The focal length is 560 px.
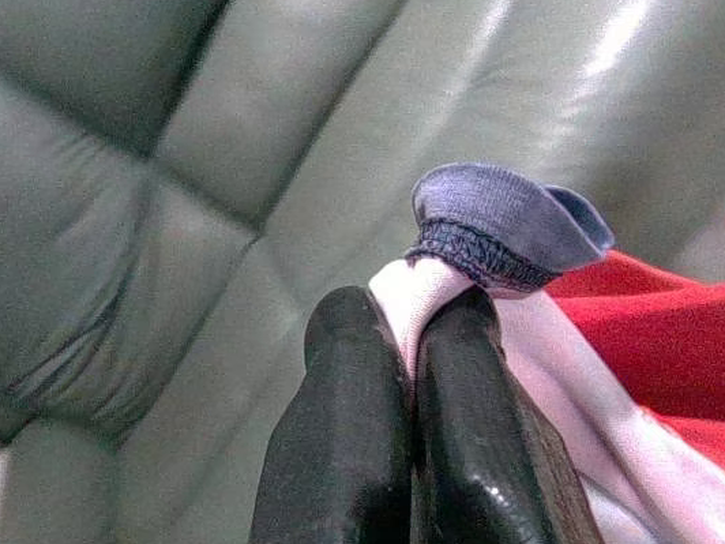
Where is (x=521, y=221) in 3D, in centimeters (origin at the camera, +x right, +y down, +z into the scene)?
(2.3, -0.7, 7.9)

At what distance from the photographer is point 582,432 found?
10.3cm

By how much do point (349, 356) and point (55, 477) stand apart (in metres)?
1.05

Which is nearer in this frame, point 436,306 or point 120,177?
point 436,306

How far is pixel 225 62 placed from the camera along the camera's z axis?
904 mm

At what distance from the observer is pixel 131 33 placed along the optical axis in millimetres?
866

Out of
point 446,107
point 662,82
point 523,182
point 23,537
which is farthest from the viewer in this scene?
point 23,537

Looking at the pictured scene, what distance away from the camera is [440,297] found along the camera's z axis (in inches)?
3.19

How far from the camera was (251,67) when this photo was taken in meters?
0.89

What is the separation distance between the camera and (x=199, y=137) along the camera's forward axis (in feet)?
3.03

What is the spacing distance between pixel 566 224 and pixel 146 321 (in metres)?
0.95

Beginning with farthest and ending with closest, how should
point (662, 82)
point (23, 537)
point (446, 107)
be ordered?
point (23, 537), point (446, 107), point (662, 82)

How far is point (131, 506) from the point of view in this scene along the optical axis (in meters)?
0.86

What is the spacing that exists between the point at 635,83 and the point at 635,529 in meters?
0.53

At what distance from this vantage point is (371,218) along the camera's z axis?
70.4 centimetres

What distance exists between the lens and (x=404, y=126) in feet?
2.39

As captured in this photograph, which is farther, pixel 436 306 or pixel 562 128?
pixel 562 128

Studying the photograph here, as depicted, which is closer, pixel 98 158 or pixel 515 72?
pixel 515 72

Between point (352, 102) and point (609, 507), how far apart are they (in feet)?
2.75

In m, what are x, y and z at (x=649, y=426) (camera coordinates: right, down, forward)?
(0.055, 0.029, 0.102)

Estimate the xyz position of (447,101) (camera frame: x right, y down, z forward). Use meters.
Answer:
(0.106, -0.212, 0.686)

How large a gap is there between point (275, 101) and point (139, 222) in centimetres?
31.3
